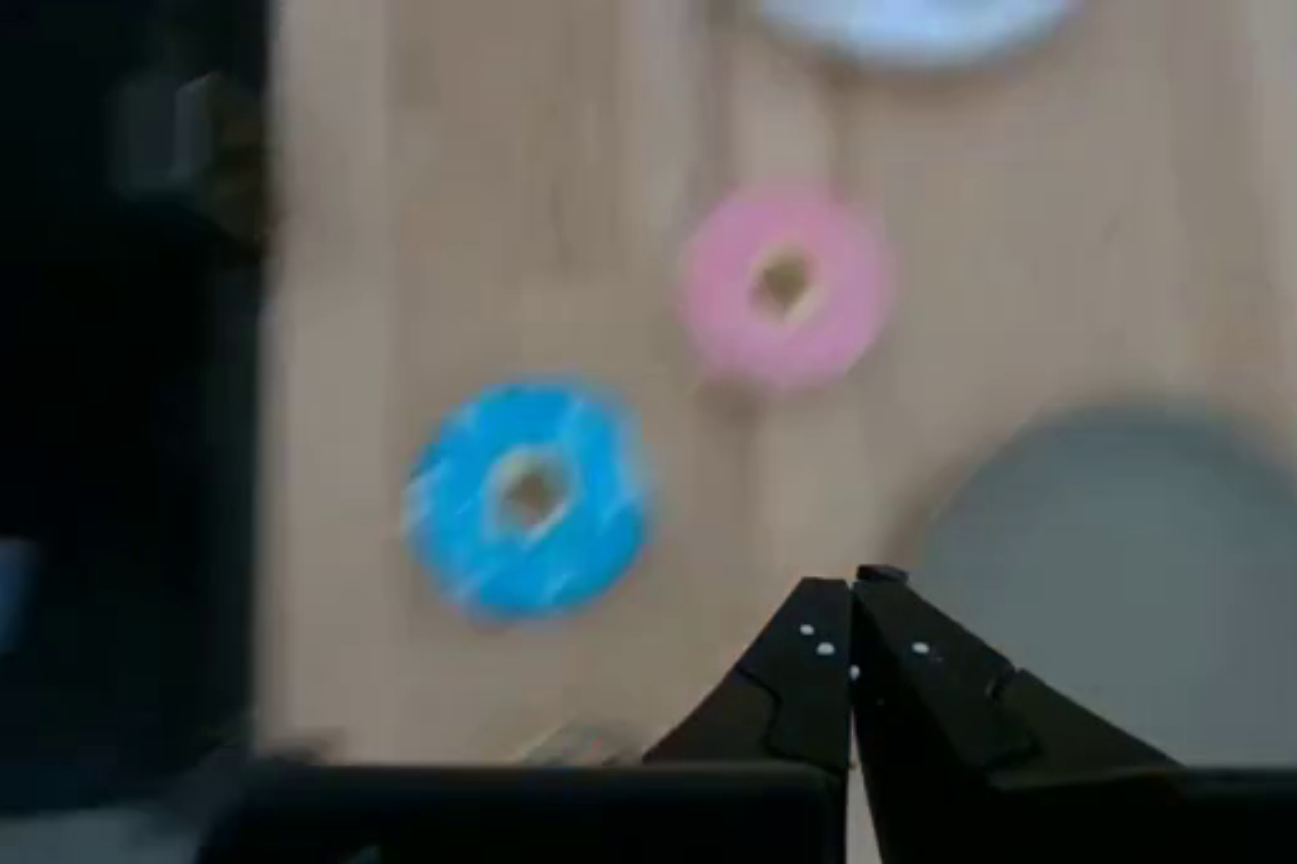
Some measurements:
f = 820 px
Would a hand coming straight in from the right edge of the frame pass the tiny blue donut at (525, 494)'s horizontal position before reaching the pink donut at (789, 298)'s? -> no
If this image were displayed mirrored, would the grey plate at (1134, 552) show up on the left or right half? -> left
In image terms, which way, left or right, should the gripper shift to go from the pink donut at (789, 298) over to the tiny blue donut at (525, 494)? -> left
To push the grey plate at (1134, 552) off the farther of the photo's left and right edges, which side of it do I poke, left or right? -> right
